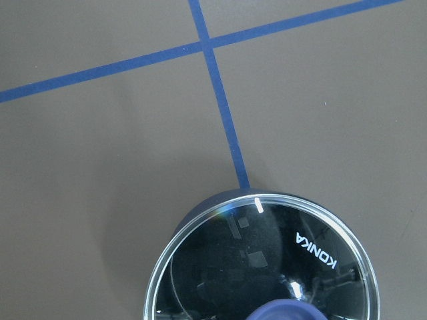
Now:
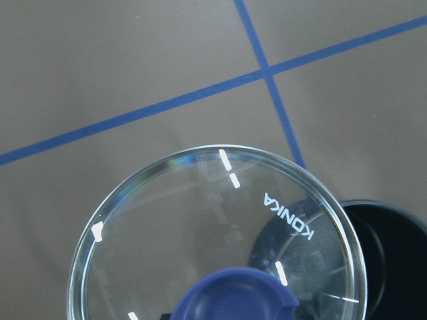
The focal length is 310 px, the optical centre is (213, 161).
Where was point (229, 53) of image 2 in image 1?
[165, 20]
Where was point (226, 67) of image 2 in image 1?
[160, 36]
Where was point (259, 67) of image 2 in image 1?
[198, 39]
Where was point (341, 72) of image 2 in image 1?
[291, 51]
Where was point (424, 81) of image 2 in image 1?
[387, 68]
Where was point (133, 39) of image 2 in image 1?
out of view
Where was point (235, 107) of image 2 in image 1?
[167, 81]
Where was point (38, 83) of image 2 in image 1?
out of view
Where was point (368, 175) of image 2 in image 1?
[312, 168]
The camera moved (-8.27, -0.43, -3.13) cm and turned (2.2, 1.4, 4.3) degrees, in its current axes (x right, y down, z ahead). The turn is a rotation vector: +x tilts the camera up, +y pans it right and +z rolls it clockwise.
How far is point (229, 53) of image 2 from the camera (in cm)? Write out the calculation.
Match in image 1: (165, 20)
Lens distortion: small
With the camera's turn undone = (165, 20) rotated by (-2.2, -1.4, -4.3) degrees = (148, 38)
Parallax in x = 148 − 229 = -81 px
Pixels from centre = 148 − 213 = -65 px
Depth = (focal length × move right − pixels from centre × move ahead) ÷ parallax = (310 × (-8.27) − (-65) × (-3.13)) ÷ (-81) = (-2563.7 − 203.45) ÷ (-81) = -2767.15 ÷ (-81) = 34.2 cm
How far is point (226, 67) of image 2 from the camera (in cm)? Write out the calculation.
Match in image 1: (160, 36)
Lens distortion: small
With the camera's turn undone = (160, 36) rotated by (-2.2, -1.4, -4.3) degrees = (144, 54)
Parallax in x = 144 − 226 = -82 px
Pixels from centre = 144 − 213 = -69 px
Depth = (focal length × move right − pixels from centre × move ahead) ÷ parallax = (310 × (-8.27) − (-69) × (-3.13)) ÷ (-82) = (-2563.7 − 215.97) ÷ (-82) = -2779.67 ÷ (-82) = 33.9 cm
